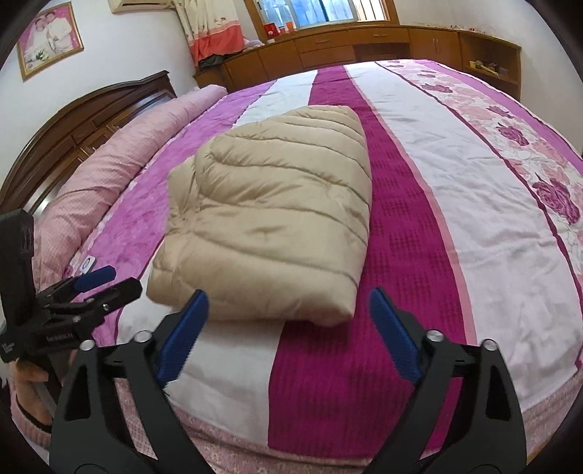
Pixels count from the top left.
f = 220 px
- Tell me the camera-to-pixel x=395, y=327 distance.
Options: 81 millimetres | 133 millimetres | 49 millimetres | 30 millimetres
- 81 millimetres
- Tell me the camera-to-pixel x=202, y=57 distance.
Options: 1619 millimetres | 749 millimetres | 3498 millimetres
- 1619 millimetres
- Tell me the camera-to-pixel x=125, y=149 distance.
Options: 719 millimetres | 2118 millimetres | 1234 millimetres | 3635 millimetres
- 719 millimetres
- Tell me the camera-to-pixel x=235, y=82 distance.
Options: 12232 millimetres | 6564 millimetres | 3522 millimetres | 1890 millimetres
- 1890 millimetres
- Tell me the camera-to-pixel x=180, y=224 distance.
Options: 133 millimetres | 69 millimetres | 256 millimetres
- 256 millimetres
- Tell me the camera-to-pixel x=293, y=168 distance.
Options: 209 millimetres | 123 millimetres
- 209 millimetres
